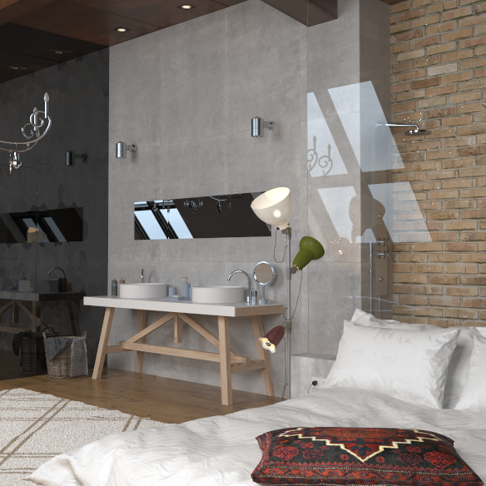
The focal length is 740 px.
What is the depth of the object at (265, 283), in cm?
602.5
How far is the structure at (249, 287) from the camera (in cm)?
616.1
